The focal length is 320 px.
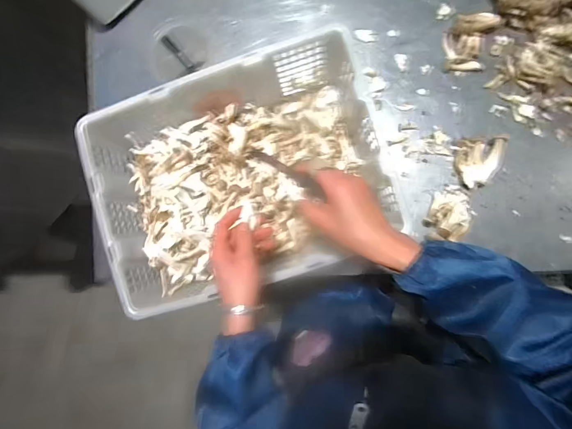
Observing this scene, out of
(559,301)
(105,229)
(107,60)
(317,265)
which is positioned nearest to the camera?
(559,301)

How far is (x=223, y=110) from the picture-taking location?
630 millimetres

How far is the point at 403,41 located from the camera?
0.652 metres

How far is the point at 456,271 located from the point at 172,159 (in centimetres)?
50.6

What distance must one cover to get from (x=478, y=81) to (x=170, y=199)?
63.9 cm

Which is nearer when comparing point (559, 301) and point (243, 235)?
point (559, 301)

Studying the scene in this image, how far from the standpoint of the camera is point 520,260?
608 mm

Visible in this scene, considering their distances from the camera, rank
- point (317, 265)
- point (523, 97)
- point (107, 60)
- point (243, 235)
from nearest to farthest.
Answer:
point (243, 235), point (317, 265), point (523, 97), point (107, 60)

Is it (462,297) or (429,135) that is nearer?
(462,297)

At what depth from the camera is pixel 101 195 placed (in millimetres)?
549

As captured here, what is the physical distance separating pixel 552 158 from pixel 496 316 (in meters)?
0.477

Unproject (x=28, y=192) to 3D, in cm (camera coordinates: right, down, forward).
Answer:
(-81.9, -7.1, 102.4)

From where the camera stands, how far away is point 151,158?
65.0cm

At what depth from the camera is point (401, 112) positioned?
25.15 inches

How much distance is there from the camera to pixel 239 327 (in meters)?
0.371

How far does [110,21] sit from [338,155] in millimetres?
602

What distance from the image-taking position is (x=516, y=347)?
0.294 m

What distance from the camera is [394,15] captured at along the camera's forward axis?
0.660m

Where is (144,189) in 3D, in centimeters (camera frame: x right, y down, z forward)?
(-27.2, -4.9, 61.9)

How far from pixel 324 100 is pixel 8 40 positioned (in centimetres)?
95.4

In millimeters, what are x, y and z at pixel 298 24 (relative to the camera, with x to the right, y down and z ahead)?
(26, -407, 689)

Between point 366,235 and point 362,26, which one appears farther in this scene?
point 362,26

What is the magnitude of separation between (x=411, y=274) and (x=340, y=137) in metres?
0.371
